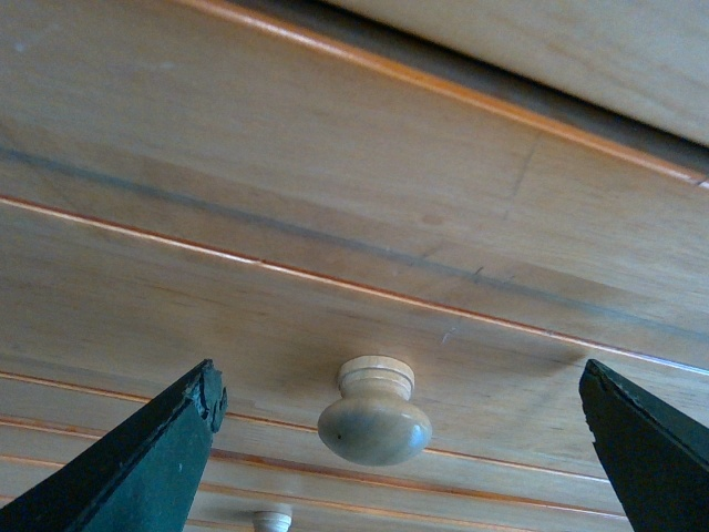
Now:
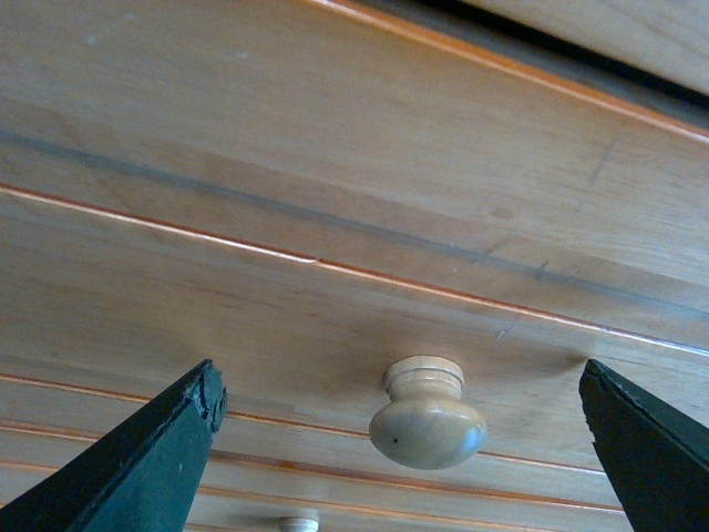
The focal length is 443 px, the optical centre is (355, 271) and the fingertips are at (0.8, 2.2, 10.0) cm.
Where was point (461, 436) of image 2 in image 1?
[403, 434]
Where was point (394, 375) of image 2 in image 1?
[345, 374]
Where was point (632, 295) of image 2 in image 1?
[568, 300]
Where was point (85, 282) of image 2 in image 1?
[41, 278]
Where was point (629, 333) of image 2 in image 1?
[571, 337]
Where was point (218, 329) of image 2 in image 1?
[174, 326]
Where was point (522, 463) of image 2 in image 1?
[482, 462]
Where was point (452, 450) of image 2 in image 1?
[394, 447]
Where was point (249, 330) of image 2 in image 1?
[203, 327]
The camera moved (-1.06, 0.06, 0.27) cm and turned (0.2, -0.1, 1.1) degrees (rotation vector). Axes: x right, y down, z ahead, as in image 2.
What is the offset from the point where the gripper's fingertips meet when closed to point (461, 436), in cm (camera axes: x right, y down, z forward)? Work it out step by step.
In image 1: (403, 434)
Lens distortion: small
Corrected for the turn = (403, 434) rotated by (-0.2, 0.1, -1.1) degrees = (407, 435)
Shift in x = 407 - 461 = -54 px
Pixels from centre = 407 - 355 = 52 px
Depth = (focal length * move right - pixels from centre * move ahead) / shift = (443 * (-1.06) - 52 * 0.27) / (-54) = (-469.58 - 14.04) / (-54) = -483.62 / (-54) = 9.0 cm
Right of the camera = (x - centre x) * depth / focal length = (461 - 355) * 9.0 / 443 = 2.2 cm
Down from the camera = (y - centre y) * depth / focal length = (436 - 271) * 9.0 / 443 = 3.4 cm
From the fingertips = (right, down, depth) - fingertips = (2.2, 3.4, 9.0) - (0.8, 2.2, 10.0) = (1.4, 1.2, -1.0) cm
Between the fingers? yes
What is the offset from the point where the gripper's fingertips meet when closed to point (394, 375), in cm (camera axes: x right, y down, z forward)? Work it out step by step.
In image 1: (345, 374)
Lens distortion: small
Corrected for the turn = (345, 374) rotated by (-0.2, 0.1, -1.1) degrees = (348, 376)
Shift in x = 348 - 394 = -46 px
Pixels from centre = 348 - 355 = -7 px
Depth = (focal length * move right - pixels from centre * move ahead) / shift = (443 * (-1.06) - (-7) * 0.27) / (-46) = (-469.58 - (-1.89)) / (-46) = -467.69 / (-46) = 10.2 cm
Right of the camera = (x - centre x) * depth / focal length = (394 - 355) * 10.2 / 443 = 0.9 cm
Down from the camera = (y - centre y) * depth / focal length = (375 - 271) * 10.2 / 443 = 2.4 cm
From the fingertips = (right, down, depth) - fingertips = (0.9, 2.4, 10.2) - (0.8, 2.2, 10.0) = (0.1, 0.2, 0.2) cm
Between the fingers? yes
